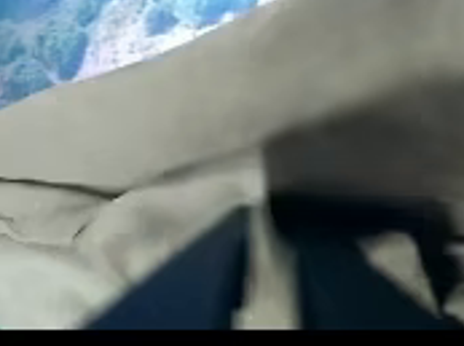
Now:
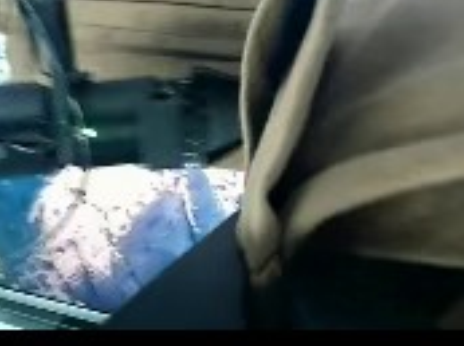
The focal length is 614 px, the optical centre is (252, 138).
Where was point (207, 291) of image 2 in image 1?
on the gripper
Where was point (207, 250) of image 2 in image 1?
on the gripper
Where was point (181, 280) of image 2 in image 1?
on the gripper
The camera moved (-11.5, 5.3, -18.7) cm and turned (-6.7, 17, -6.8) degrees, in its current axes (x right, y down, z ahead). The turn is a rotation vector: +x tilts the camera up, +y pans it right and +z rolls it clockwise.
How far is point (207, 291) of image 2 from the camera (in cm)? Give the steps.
Same point in image 1: it moves with the camera, so can't triangulate
Depth ≈ 11.2 cm
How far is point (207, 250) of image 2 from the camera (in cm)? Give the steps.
Same point in image 1: it moves with the camera, so can't triangulate
Depth ≈ 13.2 cm
